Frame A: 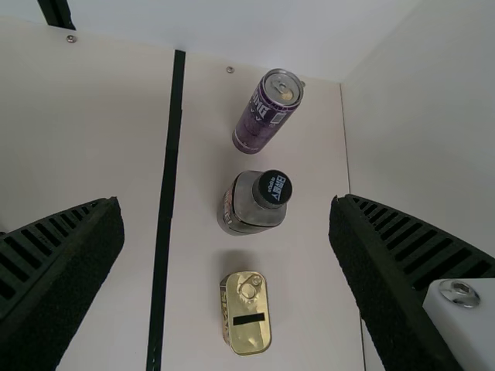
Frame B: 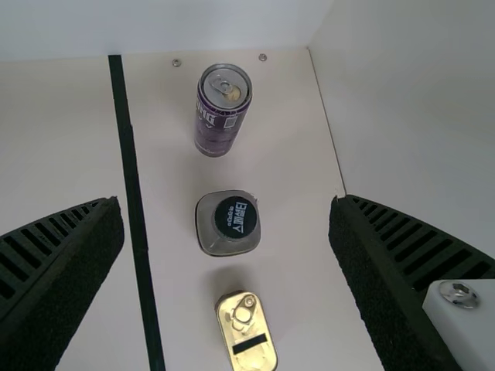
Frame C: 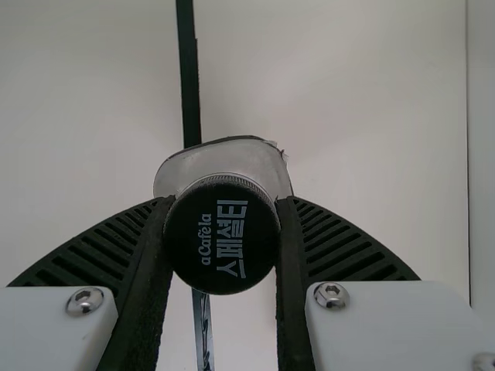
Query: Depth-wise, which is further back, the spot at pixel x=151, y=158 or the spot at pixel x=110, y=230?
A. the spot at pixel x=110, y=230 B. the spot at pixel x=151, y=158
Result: B.
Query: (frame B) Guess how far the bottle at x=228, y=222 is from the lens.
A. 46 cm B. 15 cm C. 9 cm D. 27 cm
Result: D.
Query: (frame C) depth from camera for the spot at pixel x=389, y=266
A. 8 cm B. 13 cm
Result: A.
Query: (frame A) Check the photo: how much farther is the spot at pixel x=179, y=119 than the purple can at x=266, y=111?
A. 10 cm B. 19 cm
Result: A.
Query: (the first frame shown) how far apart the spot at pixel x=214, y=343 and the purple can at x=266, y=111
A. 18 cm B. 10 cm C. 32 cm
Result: C.
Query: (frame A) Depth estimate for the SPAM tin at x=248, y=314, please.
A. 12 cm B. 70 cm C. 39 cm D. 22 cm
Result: C.
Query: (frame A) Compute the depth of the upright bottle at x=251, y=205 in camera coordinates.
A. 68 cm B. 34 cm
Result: B.
